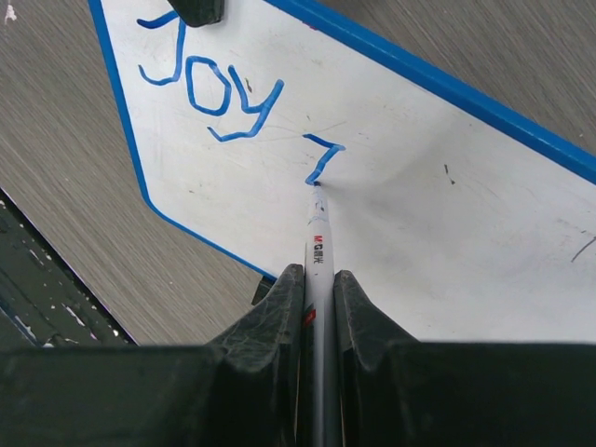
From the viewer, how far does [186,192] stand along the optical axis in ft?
0.846

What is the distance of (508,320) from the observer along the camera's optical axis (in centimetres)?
19.5

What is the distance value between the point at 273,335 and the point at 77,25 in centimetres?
33.3

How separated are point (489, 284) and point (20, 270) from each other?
356 mm

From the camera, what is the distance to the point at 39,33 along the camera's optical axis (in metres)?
0.322

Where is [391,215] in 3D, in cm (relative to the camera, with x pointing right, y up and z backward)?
(4.2, 0.3, -17.7)

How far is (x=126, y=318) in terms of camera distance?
0.342m

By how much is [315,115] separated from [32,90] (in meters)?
0.281

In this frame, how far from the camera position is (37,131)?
0.332m

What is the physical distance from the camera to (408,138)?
0.462 ft

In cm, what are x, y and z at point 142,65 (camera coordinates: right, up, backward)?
(-6.7, 6.8, -18.0)

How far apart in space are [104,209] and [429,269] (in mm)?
261

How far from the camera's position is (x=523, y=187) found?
0.133m

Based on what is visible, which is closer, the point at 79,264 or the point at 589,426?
the point at 589,426

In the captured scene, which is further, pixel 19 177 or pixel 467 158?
pixel 19 177

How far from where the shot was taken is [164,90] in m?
0.188

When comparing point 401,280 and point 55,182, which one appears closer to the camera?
point 401,280
